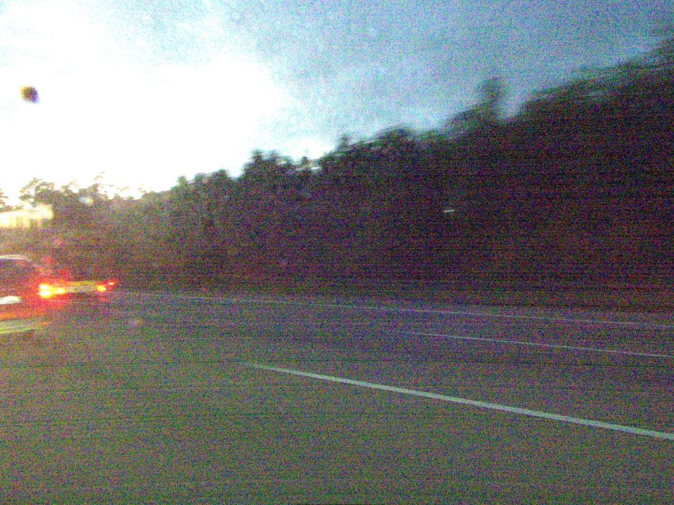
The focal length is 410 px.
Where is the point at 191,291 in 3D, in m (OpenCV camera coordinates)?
(-7.94, 2.04, 22.54)

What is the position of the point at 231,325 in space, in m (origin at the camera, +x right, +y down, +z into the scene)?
(-2.57, 1.73, 10.09)

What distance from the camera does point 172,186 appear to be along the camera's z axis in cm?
7424

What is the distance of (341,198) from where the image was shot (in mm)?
46757

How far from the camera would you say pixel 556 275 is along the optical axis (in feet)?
86.3

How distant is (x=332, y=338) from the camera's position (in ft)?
27.0

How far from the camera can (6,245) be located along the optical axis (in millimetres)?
20389

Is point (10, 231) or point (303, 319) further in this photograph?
point (10, 231)

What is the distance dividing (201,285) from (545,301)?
20.1 metres

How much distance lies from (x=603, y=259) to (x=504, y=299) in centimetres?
976

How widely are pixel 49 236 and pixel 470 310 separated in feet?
57.0

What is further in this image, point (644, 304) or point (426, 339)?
point (644, 304)

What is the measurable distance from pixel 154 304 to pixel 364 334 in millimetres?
9859

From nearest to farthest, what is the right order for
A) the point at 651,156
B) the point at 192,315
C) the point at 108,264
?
the point at 192,315
the point at 108,264
the point at 651,156

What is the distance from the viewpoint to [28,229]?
19024 millimetres

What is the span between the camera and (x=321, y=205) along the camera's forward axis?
44.3m

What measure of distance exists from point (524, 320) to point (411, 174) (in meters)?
28.7

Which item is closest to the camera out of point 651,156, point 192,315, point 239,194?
point 192,315

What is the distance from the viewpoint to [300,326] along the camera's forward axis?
32.3ft

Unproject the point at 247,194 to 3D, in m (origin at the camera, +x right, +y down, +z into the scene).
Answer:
(-10.93, -6.79, 50.93)

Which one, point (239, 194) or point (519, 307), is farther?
point (239, 194)

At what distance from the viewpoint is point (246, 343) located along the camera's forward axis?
788 cm

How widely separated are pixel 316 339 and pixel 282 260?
39.2 meters
